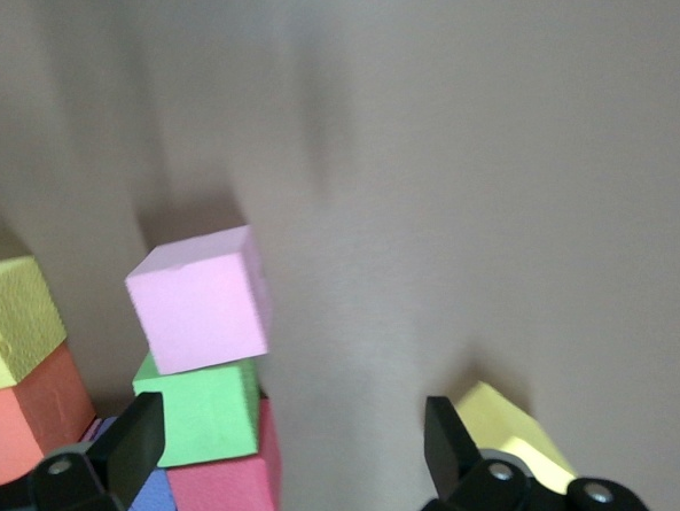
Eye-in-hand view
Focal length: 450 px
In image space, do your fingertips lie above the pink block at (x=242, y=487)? yes
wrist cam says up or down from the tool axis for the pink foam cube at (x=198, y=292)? up
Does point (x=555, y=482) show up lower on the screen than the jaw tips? yes
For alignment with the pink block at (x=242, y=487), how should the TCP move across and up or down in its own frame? 0.038 meters left; 0.087 meters down
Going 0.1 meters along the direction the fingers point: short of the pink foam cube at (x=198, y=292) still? no
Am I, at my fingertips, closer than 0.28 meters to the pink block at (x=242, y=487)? yes
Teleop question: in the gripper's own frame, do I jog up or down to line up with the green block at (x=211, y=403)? down
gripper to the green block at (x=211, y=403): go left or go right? left
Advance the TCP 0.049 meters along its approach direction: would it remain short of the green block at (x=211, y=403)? yes
